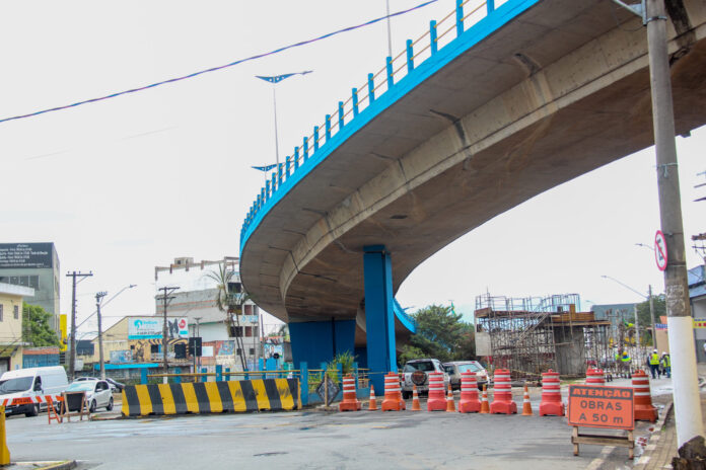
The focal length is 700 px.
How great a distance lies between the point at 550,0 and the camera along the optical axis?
13797 mm

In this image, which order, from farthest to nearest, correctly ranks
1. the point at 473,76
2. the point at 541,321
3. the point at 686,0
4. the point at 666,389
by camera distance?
the point at 541,321 > the point at 666,389 > the point at 473,76 > the point at 686,0

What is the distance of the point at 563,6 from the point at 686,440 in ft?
30.3

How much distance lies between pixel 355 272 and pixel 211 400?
15.8m

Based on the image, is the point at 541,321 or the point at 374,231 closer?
the point at 374,231

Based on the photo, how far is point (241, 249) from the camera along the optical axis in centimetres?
3631

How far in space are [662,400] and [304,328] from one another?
36.3m

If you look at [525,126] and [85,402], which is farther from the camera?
[85,402]

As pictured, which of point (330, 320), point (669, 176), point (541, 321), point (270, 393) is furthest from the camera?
point (330, 320)

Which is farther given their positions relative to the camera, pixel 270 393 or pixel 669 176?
pixel 270 393

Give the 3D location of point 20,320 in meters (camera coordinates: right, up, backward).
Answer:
(-26.15, -6.75, -54.72)

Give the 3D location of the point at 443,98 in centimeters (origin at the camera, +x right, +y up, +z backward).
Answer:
(237, 356, -1814)

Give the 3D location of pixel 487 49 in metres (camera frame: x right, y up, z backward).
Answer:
(3.02, 4.18, -15.61)

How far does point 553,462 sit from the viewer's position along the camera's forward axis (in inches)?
377

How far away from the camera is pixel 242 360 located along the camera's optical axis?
2320 inches

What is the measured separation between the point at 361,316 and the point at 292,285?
13908 millimetres

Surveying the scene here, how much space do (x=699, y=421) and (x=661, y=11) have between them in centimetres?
540

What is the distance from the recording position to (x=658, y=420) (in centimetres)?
1420

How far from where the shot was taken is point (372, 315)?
29.9 m

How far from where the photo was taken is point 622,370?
45.4 meters

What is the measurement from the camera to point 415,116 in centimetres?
1931

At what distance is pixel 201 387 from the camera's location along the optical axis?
72.6 feet

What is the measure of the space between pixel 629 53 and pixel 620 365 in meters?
34.5
